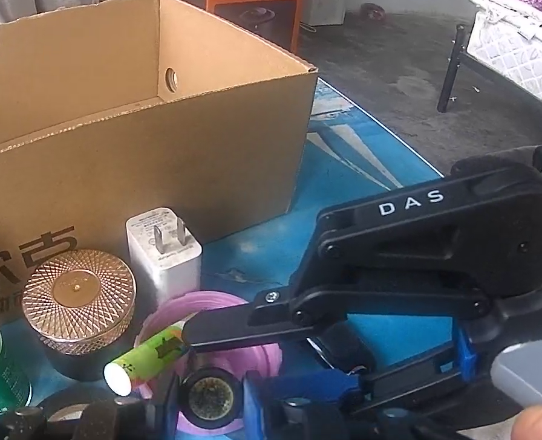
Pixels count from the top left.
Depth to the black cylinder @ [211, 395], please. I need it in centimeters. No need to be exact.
14 cm.

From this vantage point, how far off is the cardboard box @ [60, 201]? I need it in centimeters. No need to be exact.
19 cm.

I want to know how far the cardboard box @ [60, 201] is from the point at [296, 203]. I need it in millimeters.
187 mm.

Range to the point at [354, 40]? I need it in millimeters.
2194 mm.

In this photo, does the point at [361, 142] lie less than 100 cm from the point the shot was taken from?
Yep.

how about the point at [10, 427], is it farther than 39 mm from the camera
Yep.

